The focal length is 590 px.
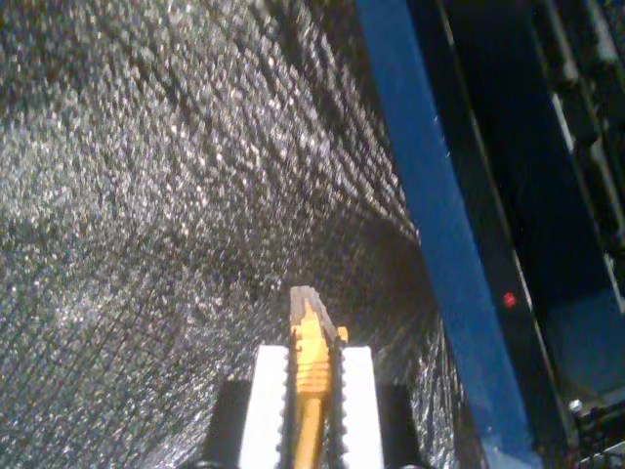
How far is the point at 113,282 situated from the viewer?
36.5 centimetres

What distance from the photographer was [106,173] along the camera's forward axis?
14.69 inches

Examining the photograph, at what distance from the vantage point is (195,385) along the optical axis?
0.370m

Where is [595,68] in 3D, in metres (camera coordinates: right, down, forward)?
(0.169, -0.100, 0.368)

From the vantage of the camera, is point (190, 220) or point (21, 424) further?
point (190, 220)

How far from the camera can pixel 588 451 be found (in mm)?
469

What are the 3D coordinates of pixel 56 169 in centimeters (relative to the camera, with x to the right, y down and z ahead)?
(-15.9, -3.8, 36.2)

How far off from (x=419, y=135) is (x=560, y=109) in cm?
11.2

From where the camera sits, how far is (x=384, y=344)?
42.0 centimetres

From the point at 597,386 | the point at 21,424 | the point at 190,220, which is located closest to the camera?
the point at 21,424

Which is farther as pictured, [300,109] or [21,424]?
[300,109]

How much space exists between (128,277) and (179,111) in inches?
4.46

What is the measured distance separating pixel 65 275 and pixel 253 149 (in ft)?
0.474

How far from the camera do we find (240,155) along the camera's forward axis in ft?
1.337

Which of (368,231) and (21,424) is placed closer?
(21,424)

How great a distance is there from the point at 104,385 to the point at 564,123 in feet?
1.078

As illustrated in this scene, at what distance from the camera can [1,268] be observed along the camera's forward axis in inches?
13.49

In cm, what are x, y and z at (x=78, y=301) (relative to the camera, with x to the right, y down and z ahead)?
(-14.3, 4.1, 35.5)

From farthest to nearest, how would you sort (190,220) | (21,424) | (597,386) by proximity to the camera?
1. (597,386)
2. (190,220)
3. (21,424)

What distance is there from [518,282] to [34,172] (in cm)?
35.7

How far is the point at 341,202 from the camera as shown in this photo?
431mm

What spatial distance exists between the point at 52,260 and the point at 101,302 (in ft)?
0.122

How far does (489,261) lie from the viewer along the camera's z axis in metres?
0.492
